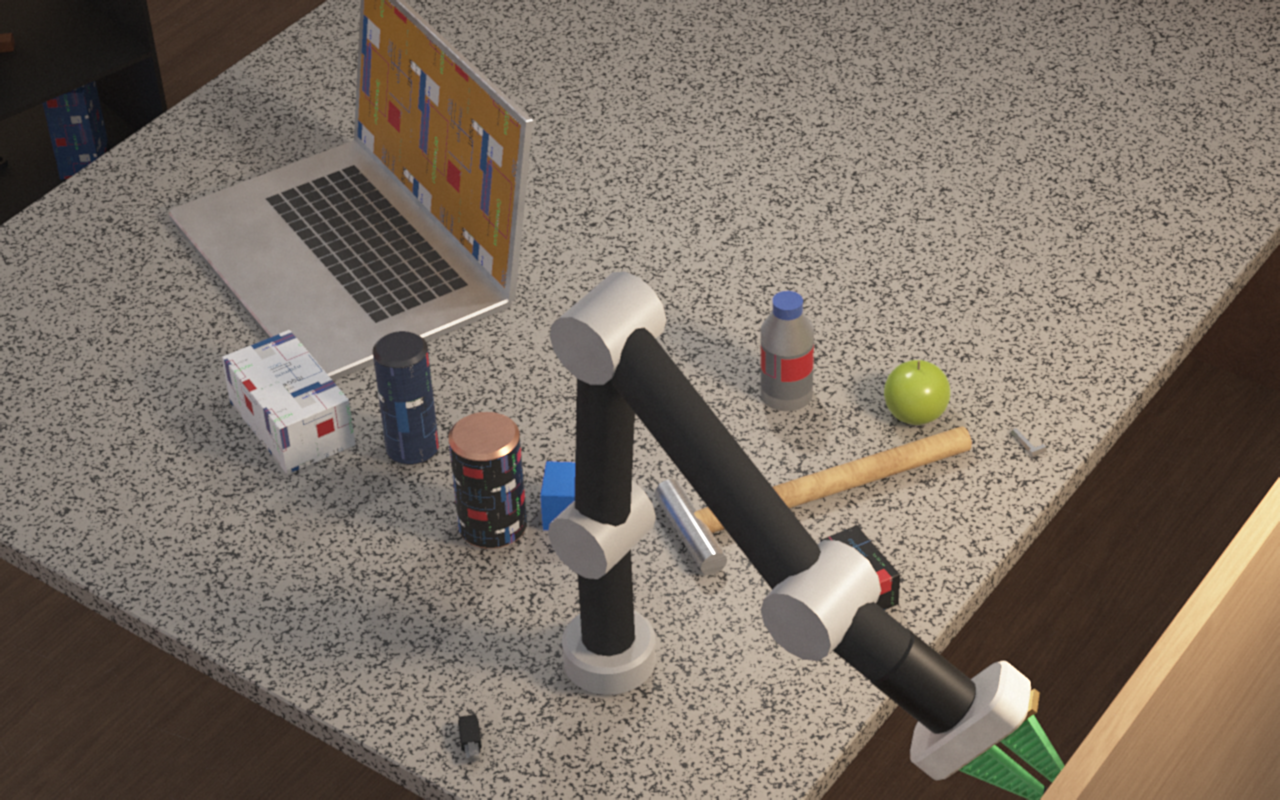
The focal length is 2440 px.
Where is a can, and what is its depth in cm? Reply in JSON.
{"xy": [406, 397], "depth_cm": 233.7}
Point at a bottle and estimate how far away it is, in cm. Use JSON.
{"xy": [787, 354], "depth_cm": 239.2}
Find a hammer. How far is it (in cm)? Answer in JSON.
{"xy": [803, 490], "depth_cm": 232.4}
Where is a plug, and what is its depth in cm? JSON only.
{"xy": [470, 737], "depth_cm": 211.7}
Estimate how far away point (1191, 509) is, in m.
3.19
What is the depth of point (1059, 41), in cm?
292.6
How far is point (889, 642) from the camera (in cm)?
183.3
